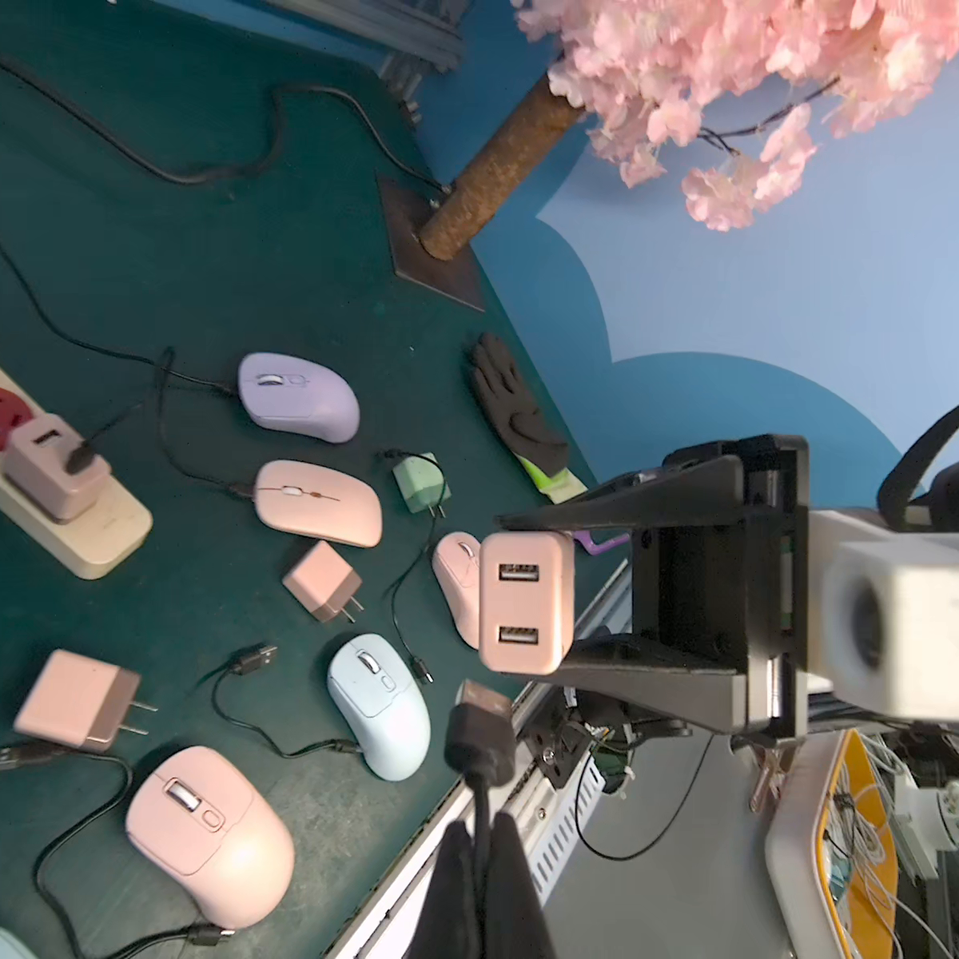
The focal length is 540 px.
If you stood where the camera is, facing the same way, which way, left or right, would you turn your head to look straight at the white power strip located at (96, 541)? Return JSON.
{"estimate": "left"}
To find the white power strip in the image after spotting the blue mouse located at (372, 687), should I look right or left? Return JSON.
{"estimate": "left"}
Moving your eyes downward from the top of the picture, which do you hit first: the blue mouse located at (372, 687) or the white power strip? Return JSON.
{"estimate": "the white power strip"}
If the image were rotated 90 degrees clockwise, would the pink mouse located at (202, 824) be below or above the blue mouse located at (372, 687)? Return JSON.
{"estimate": "above"}
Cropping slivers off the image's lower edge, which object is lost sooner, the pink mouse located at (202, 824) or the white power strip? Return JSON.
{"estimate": "the pink mouse"}
